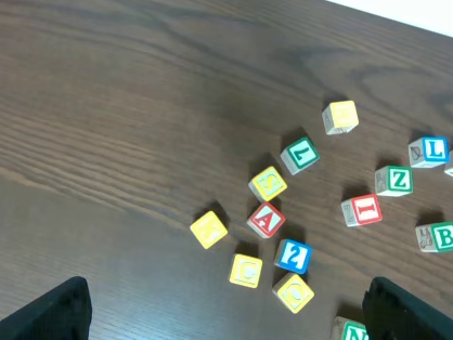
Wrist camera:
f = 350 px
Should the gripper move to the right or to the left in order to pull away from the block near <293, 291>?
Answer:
Left
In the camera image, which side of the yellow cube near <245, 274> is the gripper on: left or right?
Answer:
Left
